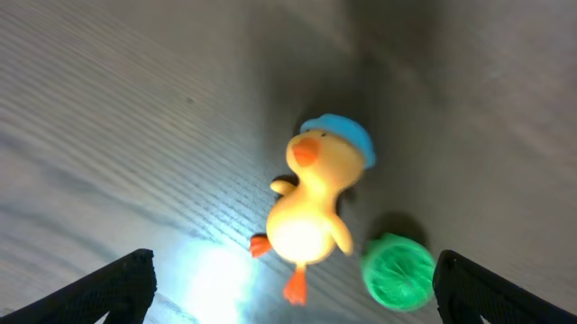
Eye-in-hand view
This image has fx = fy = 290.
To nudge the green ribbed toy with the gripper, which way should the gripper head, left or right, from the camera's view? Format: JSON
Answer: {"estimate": "right"}
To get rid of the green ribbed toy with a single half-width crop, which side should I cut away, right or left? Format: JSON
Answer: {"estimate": "right"}
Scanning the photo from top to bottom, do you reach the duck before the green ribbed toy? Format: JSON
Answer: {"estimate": "yes"}
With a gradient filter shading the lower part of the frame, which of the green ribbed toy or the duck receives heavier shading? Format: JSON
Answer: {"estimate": "the green ribbed toy"}
